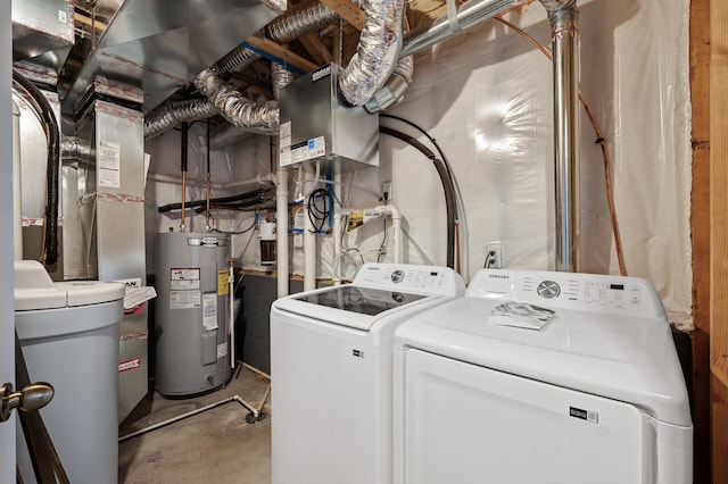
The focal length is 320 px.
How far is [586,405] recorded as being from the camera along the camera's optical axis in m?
0.66

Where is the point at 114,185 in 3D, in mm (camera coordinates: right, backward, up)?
(-1492, -1912, 336)

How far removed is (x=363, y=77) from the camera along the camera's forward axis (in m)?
1.50

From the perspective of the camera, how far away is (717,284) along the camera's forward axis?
801 mm

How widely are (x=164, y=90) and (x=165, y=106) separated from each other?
1.85 ft

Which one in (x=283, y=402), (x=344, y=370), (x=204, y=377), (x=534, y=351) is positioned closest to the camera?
(x=534, y=351)

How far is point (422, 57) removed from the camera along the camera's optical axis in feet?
6.17

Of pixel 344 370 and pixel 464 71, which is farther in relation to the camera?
pixel 464 71

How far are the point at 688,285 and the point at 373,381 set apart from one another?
1.17 m

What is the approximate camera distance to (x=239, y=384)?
261 centimetres

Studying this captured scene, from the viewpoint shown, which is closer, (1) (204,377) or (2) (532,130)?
(2) (532,130)

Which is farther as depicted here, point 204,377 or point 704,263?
point 204,377

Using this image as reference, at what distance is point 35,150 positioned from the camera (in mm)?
1740

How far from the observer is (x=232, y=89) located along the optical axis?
6.98 feet

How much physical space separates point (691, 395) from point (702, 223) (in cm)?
58

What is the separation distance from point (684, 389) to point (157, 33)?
7.08 ft

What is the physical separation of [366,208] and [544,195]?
102 centimetres

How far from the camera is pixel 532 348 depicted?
0.77 m

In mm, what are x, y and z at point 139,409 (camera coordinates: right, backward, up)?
(-1560, -2223, -1165)

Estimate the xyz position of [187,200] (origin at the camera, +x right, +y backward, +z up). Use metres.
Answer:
(-1.65, -2.99, 0.39)

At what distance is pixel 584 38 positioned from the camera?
1376 millimetres

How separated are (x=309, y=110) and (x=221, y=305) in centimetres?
165

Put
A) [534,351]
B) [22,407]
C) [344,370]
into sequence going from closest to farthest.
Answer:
[22,407] < [534,351] < [344,370]
